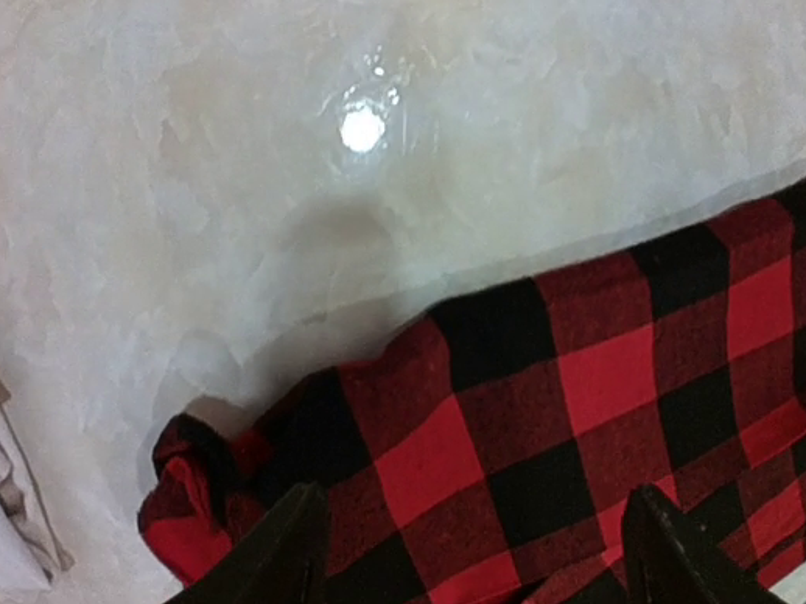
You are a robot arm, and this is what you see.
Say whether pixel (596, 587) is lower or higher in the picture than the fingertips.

Lower

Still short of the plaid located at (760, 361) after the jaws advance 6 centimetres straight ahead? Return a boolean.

True

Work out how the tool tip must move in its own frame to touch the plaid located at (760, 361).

13.1 centimetres right, 5.4 centimetres down, 11.1 centimetres forward

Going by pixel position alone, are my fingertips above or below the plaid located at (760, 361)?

Below

